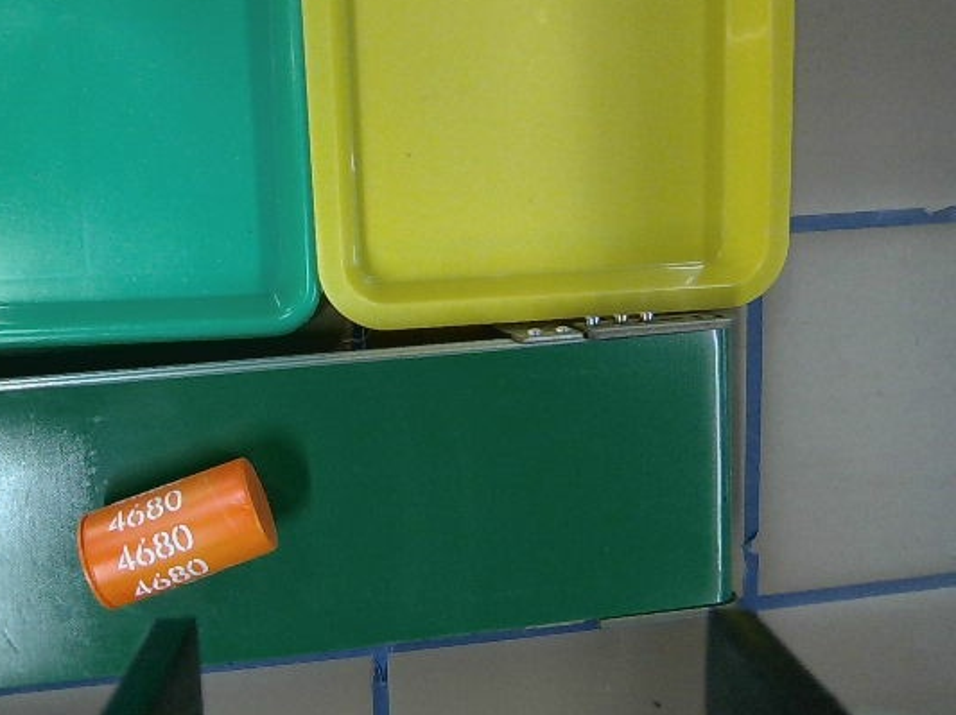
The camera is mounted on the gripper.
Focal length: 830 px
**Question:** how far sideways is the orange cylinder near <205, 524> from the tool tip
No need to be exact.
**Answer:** 4 in to the left.

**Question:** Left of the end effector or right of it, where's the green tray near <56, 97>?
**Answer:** Left.

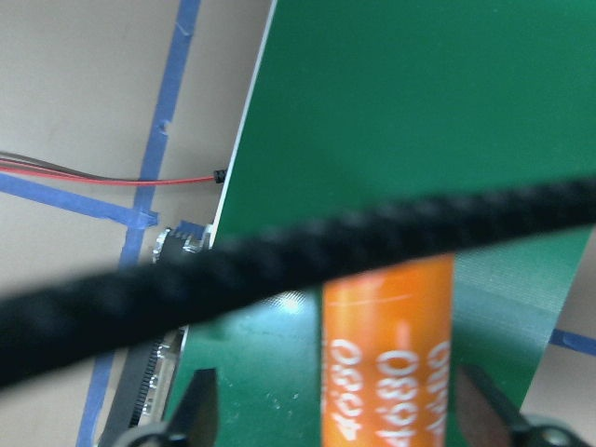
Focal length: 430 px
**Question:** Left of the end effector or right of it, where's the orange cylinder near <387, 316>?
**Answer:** Right.

